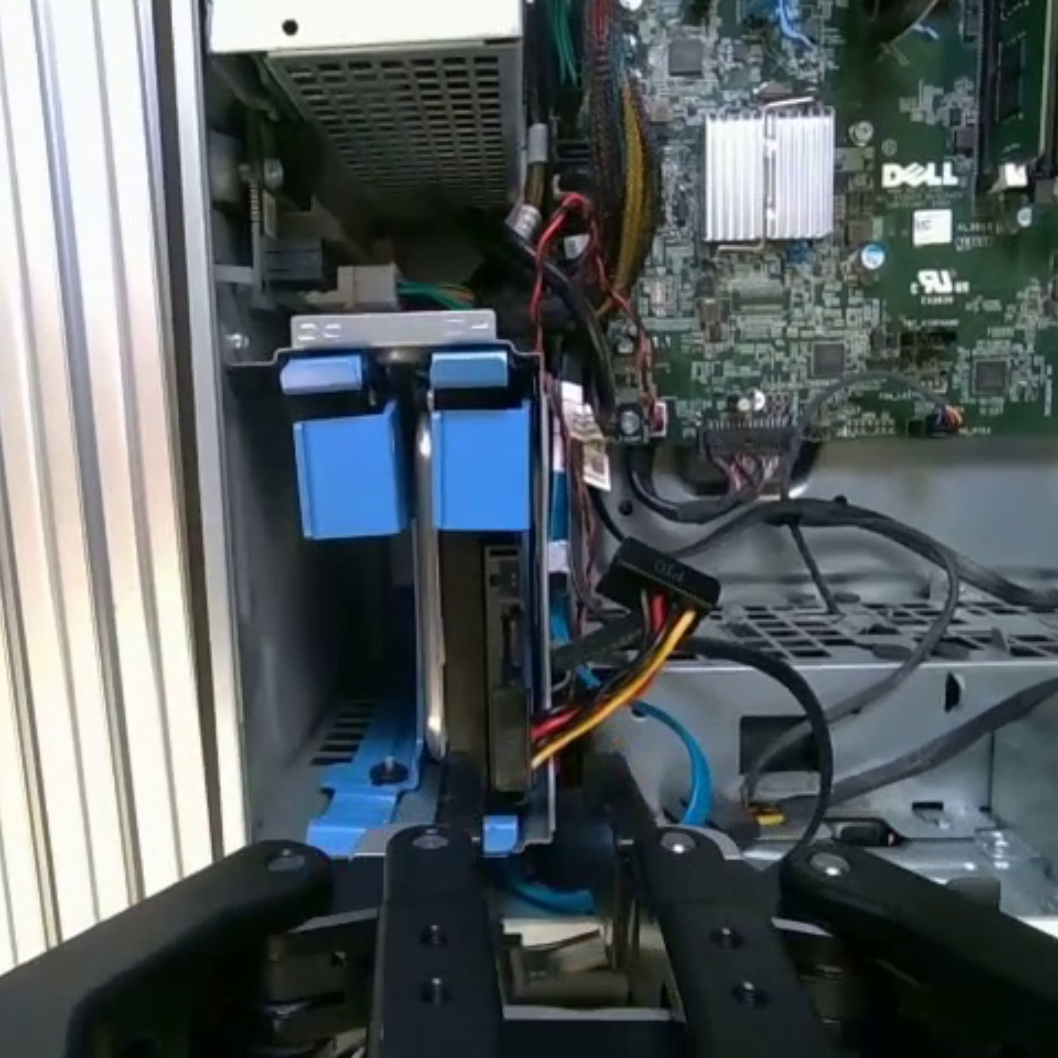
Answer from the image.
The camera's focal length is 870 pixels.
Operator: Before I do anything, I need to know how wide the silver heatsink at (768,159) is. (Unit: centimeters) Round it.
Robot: 4cm
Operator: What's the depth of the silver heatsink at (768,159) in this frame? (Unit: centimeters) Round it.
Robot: 30cm
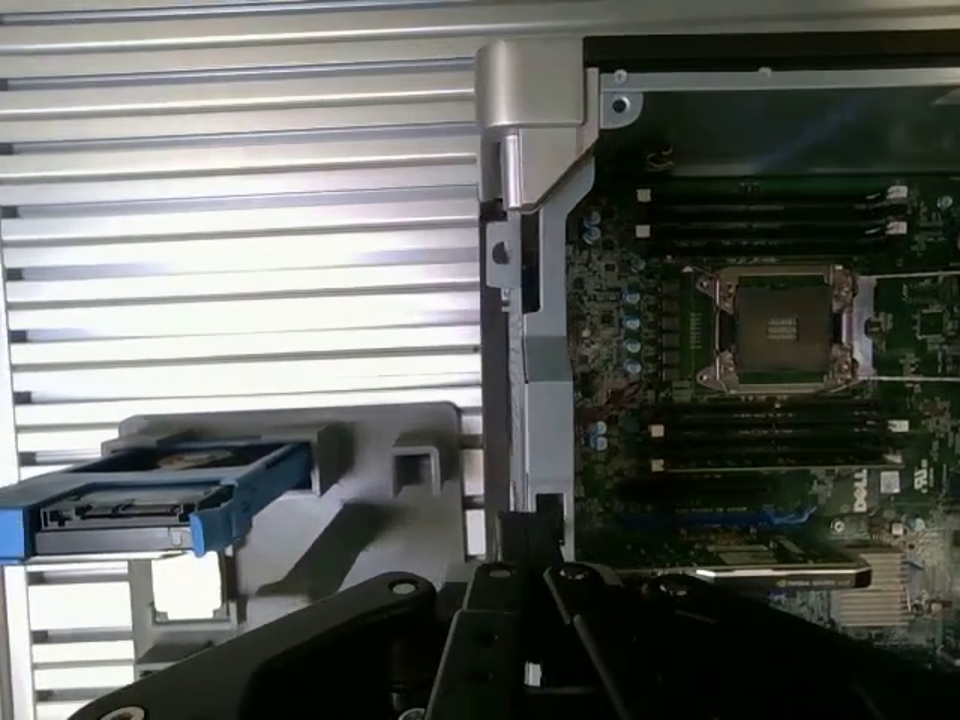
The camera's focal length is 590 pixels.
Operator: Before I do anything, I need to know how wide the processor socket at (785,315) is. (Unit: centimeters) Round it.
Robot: 8cm
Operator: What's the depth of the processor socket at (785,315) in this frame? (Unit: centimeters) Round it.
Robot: 35cm
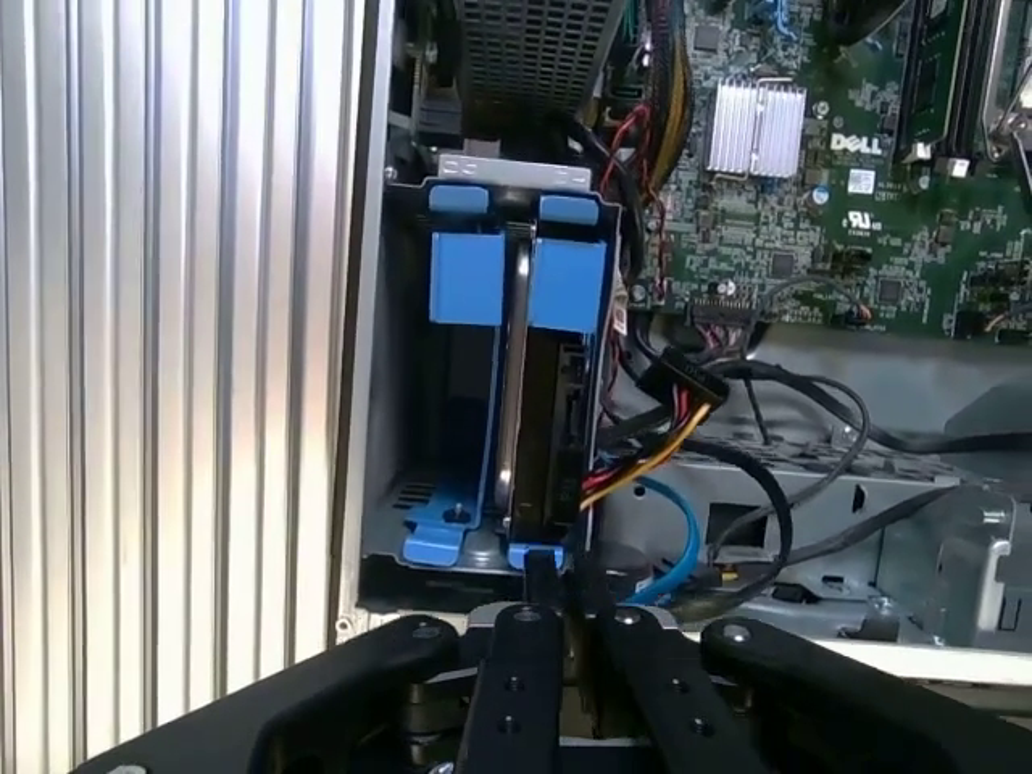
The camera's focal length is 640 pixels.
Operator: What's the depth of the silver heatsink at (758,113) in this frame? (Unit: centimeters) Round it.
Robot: 31cm
